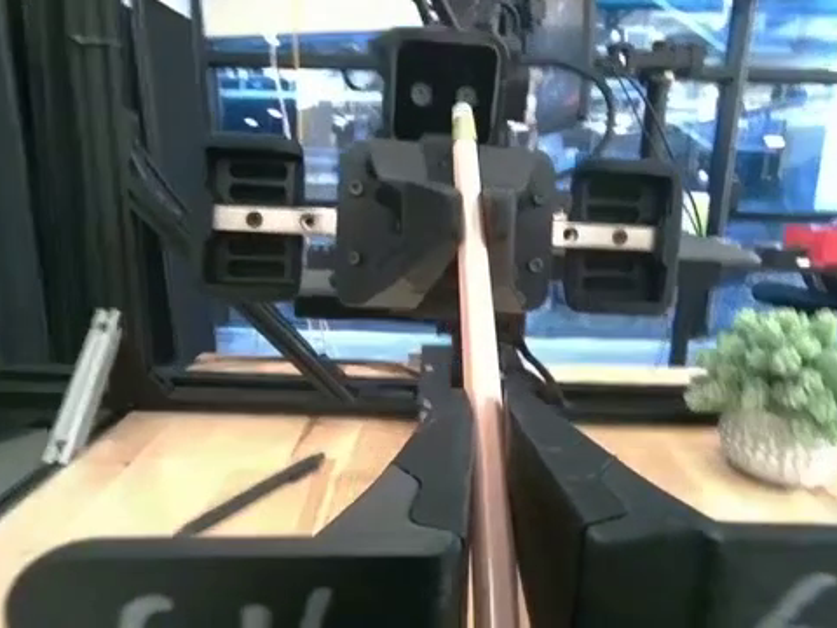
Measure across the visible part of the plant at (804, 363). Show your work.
Real span ≈ 9.2 cm
Opposite edges: (788, 421), (819, 315)
Span in the image = sqrt((819 - 788)^2 + (421 - 315)^2) = 110 px
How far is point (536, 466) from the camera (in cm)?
7.5
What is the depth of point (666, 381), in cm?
68.4
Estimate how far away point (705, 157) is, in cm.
326.7
